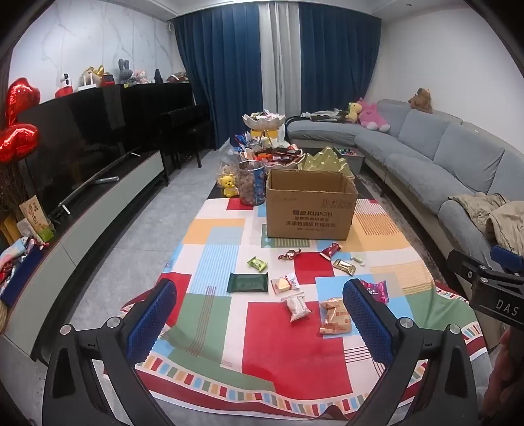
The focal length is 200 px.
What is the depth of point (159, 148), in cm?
171.4
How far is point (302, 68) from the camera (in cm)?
218.0
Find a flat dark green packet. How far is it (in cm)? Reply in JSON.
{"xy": [248, 282], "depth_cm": 43.9}
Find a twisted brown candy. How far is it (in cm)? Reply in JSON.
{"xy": [289, 255], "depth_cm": 49.7}
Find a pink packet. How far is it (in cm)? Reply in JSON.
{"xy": [378, 290], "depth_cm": 36.7}
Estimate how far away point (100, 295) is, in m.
0.84
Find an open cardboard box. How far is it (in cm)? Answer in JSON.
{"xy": [311, 210], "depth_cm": 49.8}
